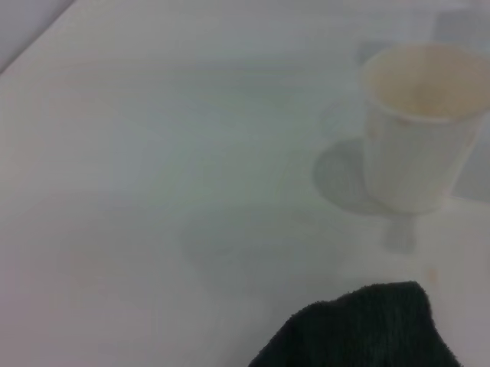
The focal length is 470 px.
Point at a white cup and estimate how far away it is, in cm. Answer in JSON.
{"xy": [417, 126], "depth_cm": 22.8}
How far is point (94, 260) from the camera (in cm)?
28.4
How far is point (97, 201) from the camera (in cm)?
31.8
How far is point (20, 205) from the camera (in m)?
0.322
